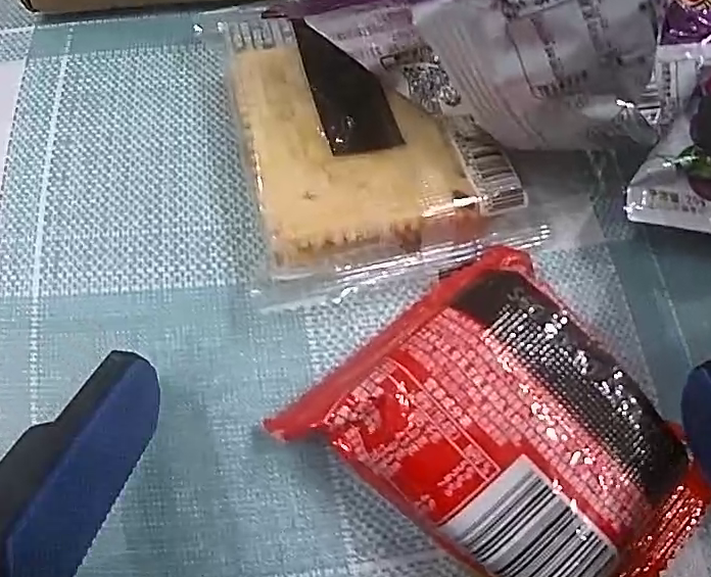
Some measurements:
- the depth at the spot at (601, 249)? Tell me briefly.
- Its depth is about 165 millimetres.
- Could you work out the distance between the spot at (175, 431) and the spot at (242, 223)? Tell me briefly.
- Just about 56 millimetres.
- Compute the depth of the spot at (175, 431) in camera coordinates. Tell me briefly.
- That's 137 millimetres.
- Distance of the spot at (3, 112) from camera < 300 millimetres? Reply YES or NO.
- YES.
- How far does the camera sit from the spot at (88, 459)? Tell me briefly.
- Maybe 91 millimetres.
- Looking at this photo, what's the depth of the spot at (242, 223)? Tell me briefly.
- Maybe 159 millimetres.
